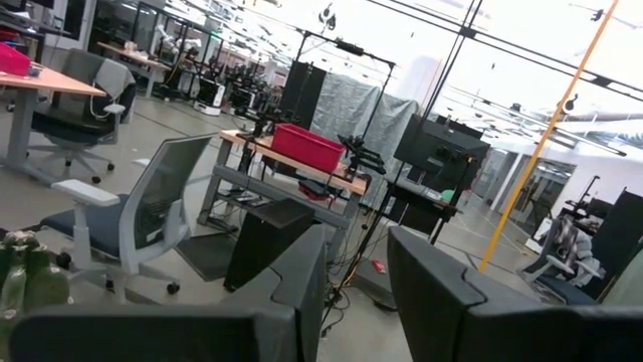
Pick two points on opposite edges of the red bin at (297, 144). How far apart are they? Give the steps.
Physical size ~ 54.8 cm
Edge pixels: (275, 134), (339, 160)
Size in pixels = sqrt((339 - 275)**2 + (160 - 134)**2) = 69 px
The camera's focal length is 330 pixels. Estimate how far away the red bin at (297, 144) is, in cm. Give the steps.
Distance from the camera = focal length * physical size / size in pixels = 330 * 54.8 / 69 = 262.1 cm
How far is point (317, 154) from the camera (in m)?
2.580
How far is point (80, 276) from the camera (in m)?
1.626
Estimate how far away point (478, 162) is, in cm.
233.4
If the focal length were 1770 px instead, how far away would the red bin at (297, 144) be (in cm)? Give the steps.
Distance from the camera = focal length * physical size / size in pixels = 1770 * 54.8 / 69 = 1405.7 cm
